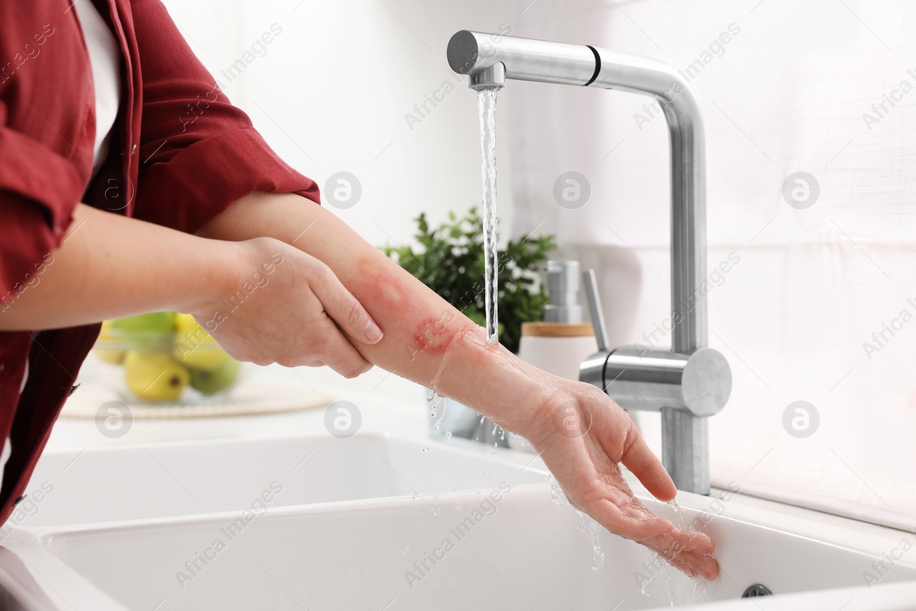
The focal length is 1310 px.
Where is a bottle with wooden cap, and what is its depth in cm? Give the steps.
Location: (559, 326)
Edges: (555, 374), (565, 261)
Size in pixels = sqrt((565 - 555)**2 + (374 - 261)**2) = 113 px
Real size ~ 14.0 cm
Depth = focal length * real size / size in pixels = 1310 * 14.0 / 113 = 162.3 cm
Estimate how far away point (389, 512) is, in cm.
136.3
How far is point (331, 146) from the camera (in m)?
2.32
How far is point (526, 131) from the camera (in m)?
1.86
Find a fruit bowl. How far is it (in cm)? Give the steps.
Location: (164, 359)
Edges: (96, 345), (241, 375)
Size in pixels = sqrt((241 - 96)**2 + (375 - 345)**2) = 148 px
Real size ~ 23.0 cm
Depth = focal length * real size / size in pixels = 1310 * 23.0 / 148 = 203.6 cm
